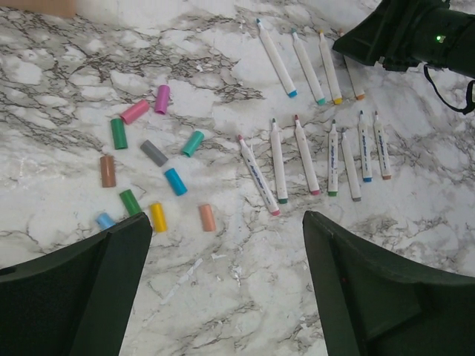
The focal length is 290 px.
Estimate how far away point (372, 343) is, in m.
0.077
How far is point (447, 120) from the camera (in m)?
0.564
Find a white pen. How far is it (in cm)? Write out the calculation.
Pixel: (291, 90)
Endpoints: (256, 19), (294, 96)
Size in the image = √((294 - 256)² + (96 - 19)²) = 86 px
Physical size ≈ 11.2 cm
Depth = focal length · physical size / size in the image = 290 · 11.2 / 86 = 37.8 cm
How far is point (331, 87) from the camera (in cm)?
43.2
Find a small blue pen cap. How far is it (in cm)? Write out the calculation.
Pixel: (172, 176)
Endpoints: (168, 169), (182, 194)
Size in the image = √((182 - 168)² + (194 - 169)²) = 29 px
Physical size ≈ 3.1 cm
Depth = focal length · physical size / size in the image = 290 · 3.1 / 29 = 31.0 cm
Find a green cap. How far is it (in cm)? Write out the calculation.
Pixel: (197, 137)
Endpoints: (185, 154), (200, 132)
Size in the image = √((200 - 185)² + (154 - 132)²) = 27 px
Physical size ≈ 3.1 cm
Depth = focal length · physical size / size in the image = 290 · 3.1 / 27 = 33.3 cm
